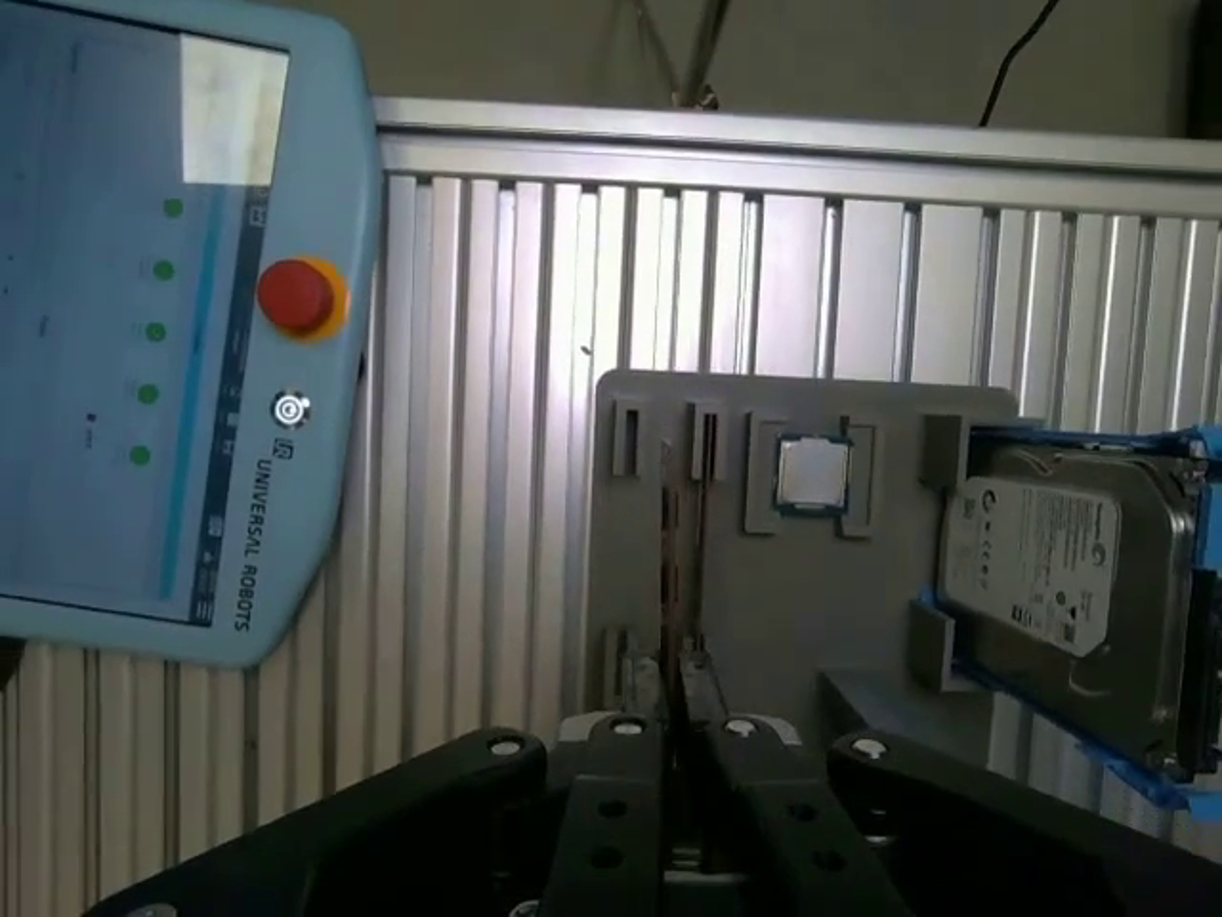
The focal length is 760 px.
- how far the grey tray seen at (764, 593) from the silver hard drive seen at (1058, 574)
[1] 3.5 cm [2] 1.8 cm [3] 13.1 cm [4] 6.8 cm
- [3]
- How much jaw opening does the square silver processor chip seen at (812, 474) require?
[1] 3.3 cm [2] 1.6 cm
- [1]
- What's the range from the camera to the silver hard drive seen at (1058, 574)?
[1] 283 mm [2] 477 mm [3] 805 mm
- [1]
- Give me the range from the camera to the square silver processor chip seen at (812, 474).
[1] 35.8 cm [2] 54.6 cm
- [1]
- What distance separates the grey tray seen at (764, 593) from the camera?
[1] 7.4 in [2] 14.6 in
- [2]
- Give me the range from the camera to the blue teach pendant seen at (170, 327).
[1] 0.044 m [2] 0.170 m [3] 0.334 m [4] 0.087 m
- [3]
